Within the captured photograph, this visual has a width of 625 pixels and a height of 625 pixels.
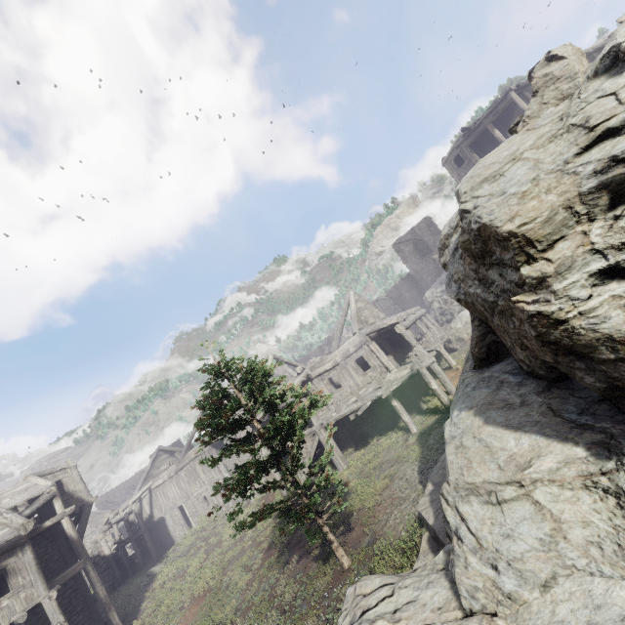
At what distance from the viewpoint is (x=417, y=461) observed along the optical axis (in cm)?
1254

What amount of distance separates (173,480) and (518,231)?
3332cm

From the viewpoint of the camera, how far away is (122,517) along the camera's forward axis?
2861cm

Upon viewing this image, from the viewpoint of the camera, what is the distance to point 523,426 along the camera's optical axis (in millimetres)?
4859

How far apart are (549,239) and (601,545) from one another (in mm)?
3605

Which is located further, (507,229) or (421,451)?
(421,451)

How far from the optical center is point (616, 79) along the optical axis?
3.44 metres

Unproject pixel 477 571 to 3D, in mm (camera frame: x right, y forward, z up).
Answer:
(2277, 4324, -3588)

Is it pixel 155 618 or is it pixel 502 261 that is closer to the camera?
pixel 502 261

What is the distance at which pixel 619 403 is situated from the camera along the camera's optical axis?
3895mm

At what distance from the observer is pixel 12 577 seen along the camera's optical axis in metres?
13.2

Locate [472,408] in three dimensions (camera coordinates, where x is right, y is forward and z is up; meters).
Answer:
(3.00, 5.87, -1.81)

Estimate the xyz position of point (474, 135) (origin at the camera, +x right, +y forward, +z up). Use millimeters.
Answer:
(13415, 25938, 14711)

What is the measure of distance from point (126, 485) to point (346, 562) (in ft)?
231

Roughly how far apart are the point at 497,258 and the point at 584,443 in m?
2.71

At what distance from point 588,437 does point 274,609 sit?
427 inches

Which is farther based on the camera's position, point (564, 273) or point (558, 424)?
point (558, 424)

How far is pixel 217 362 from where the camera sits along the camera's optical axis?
9875 mm

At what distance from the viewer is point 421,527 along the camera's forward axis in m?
8.39

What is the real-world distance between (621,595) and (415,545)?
5.44 meters

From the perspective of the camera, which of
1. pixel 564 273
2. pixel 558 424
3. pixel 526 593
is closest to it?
pixel 564 273

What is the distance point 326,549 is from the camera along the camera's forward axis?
11.1 m

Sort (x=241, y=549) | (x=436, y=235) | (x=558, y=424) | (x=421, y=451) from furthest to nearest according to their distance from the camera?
(x=436, y=235)
(x=241, y=549)
(x=421, y=451)
(x=558, y=424)
